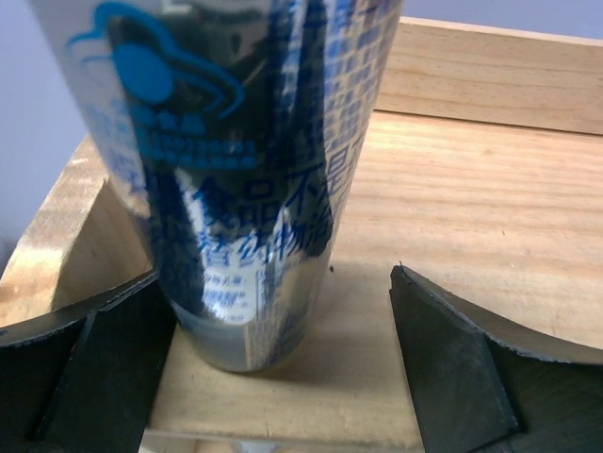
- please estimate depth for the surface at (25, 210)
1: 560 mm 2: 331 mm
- 1
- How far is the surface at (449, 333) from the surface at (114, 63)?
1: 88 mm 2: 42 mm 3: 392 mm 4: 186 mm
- 1
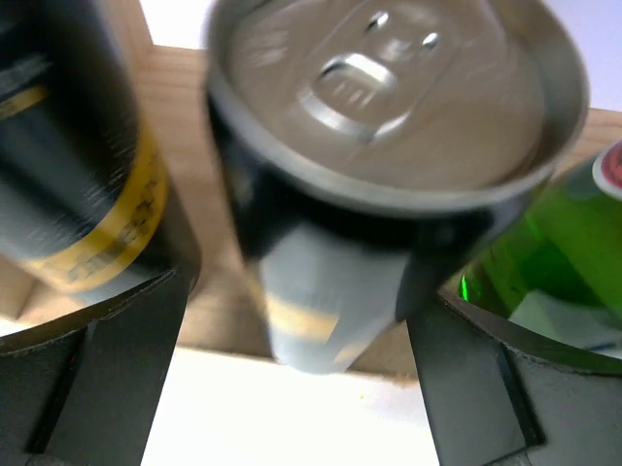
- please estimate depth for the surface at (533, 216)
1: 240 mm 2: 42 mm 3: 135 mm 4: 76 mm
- 3
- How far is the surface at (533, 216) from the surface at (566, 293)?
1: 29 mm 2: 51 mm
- 1
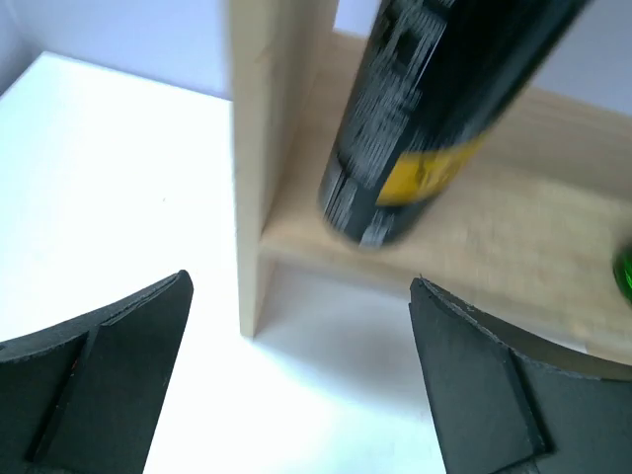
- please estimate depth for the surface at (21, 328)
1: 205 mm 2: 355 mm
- 2
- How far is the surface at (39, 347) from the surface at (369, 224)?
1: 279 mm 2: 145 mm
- 2
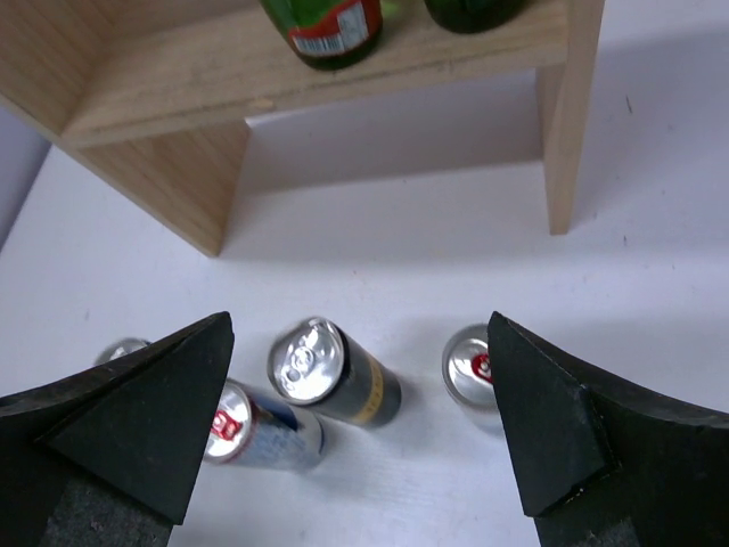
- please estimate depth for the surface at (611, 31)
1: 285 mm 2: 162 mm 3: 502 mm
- 3
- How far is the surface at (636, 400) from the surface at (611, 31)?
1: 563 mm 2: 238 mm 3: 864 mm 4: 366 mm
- 1
